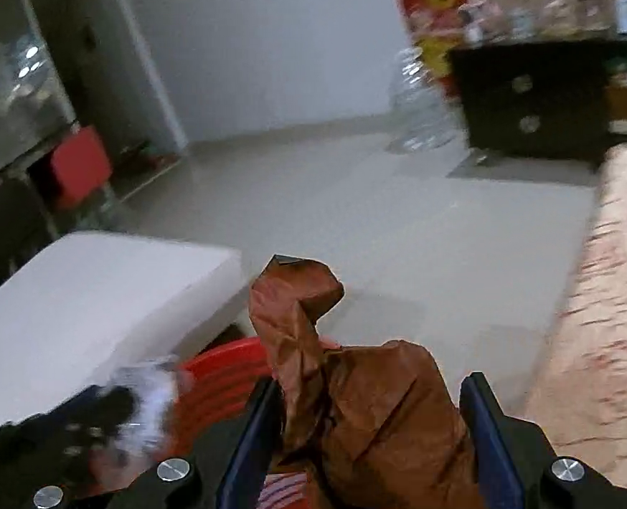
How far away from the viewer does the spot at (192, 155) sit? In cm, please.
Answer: It's 360.0 cm away.
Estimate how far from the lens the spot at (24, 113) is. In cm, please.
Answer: Estimated at 279.3 cm.
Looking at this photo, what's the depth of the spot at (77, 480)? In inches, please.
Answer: I'd estimate 5.7 in.
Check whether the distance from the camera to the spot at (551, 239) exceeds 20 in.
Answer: Yes.
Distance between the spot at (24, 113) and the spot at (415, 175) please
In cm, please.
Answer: It's about 301.5 cm.
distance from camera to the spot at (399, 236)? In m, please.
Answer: I'd estimate 1.301 m.
